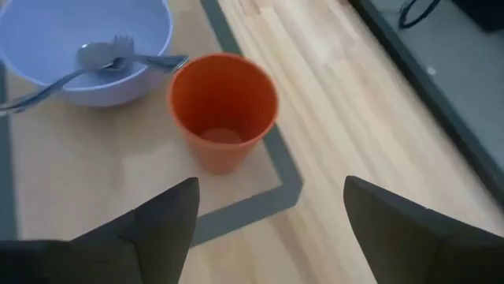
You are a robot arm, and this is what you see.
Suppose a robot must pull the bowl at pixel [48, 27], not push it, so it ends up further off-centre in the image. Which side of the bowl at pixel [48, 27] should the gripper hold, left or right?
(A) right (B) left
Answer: B
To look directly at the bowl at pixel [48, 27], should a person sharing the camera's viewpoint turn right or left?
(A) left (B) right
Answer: A
